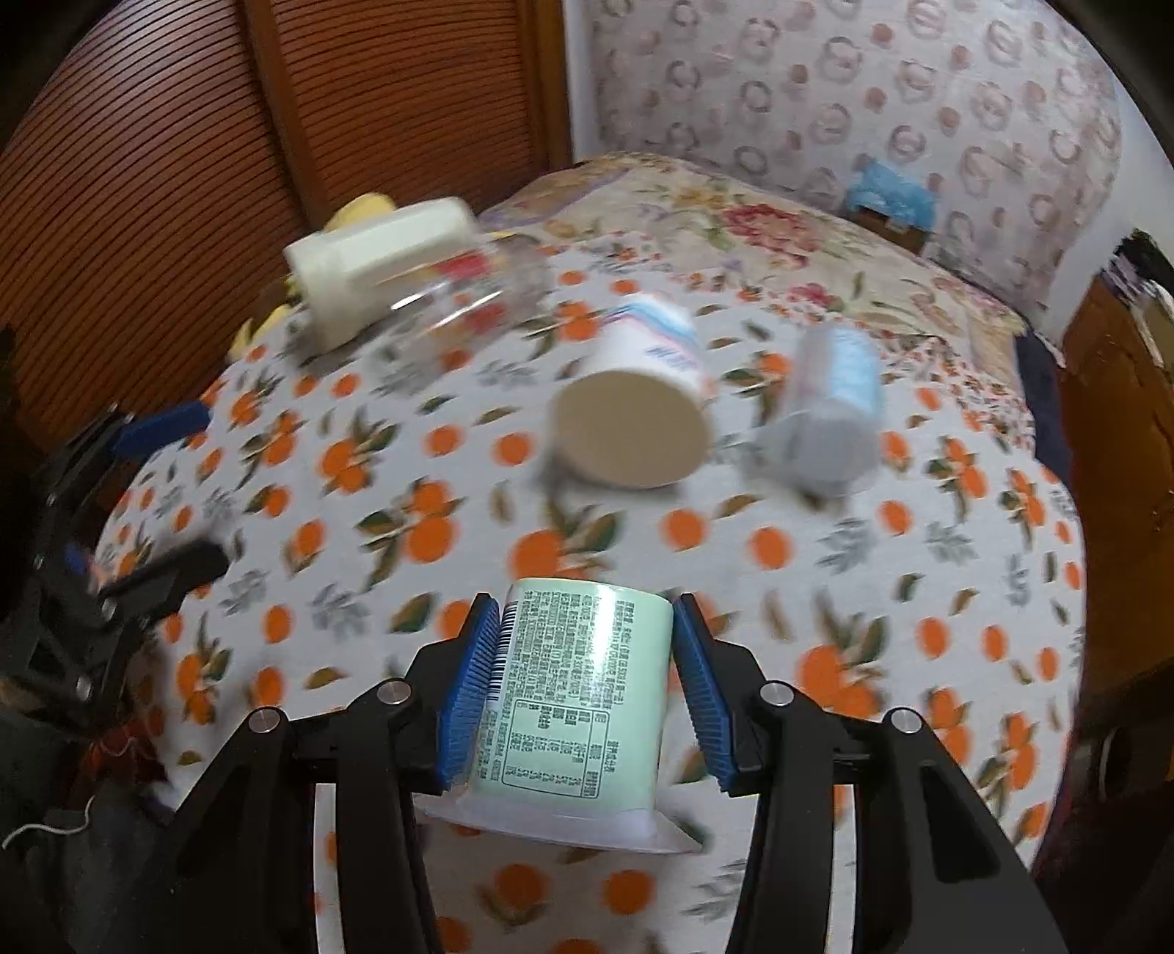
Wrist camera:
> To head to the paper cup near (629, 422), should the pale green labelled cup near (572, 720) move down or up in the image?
Up
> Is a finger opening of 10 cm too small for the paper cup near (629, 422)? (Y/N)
N
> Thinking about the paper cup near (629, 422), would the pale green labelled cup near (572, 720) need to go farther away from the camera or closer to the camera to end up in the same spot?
Farther
